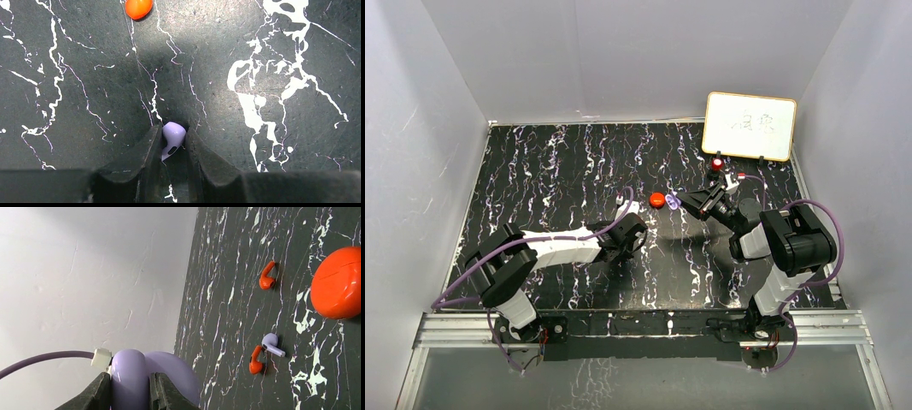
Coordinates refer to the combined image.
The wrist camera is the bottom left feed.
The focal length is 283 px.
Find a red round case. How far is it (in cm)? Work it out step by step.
Position in the image: (343, 281)
Endpoints: (342, 248), (342, 318)
Apparent size = 318 - 248 = 70 px
Physical size ≈ 4.7 cm
Depth = focal length × physical size / apparent size = 283 × 4.7 / 70 = 19.0 cm
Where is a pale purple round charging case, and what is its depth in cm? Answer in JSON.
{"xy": [132, 400], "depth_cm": 13.8}
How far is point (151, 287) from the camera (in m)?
0.825
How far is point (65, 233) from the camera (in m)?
0.786
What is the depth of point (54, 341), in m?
0.833
